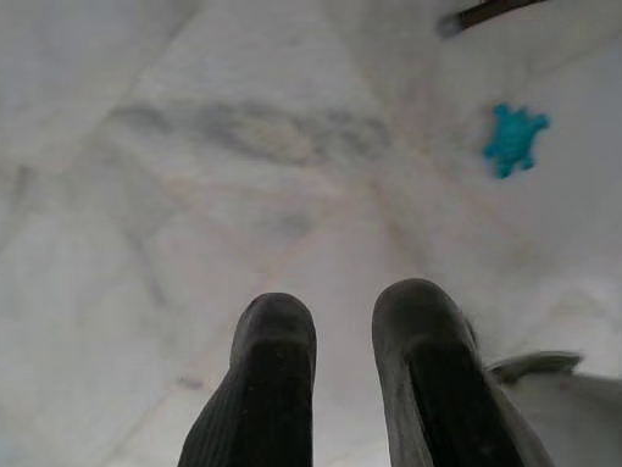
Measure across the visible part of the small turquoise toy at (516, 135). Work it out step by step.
Physical size ≈ 9.3 cm
Edges: (506, 177), (524, 108)
Apparent size = √((524 − 506)² + (177 − 108)²) = 71 px
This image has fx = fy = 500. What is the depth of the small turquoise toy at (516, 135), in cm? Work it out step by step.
Distance from the camera = focal length × physical size ÷ apparent size = 500 × 9.3 ÷ 71 = 65.5 cm
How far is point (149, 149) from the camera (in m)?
0.691
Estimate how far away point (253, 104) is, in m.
0.675
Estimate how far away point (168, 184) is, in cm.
68.3
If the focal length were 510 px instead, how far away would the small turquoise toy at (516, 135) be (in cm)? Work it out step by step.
Distance from the camera = focal length × physical size ÷ apparent size = 510 × 9.3 ÷ 71 = 66.8 cm
